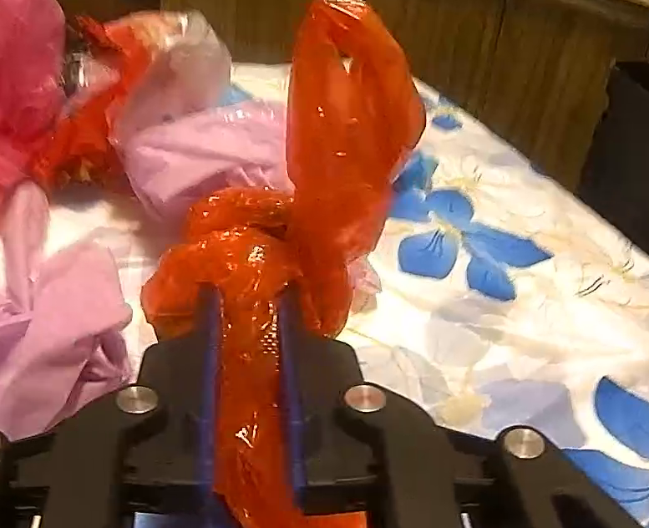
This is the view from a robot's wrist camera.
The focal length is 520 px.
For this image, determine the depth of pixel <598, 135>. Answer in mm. 356 millimeters
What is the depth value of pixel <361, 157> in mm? 110 millimeters
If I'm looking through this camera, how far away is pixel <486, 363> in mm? 193 millimeters
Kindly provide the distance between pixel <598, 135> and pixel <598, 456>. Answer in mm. 277 millimeters
